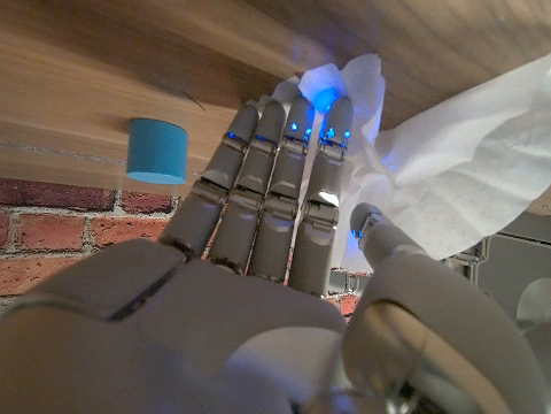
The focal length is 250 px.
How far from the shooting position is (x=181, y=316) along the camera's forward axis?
6.2cm

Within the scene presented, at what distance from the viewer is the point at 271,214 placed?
0.12m

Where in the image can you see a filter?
(476, 161)

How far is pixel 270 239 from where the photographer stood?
0.366 ft

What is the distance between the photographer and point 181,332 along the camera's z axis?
5.9 cm

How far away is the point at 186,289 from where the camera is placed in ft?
0.22

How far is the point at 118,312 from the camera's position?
0.196ft

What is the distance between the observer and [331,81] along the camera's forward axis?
0.393 feet
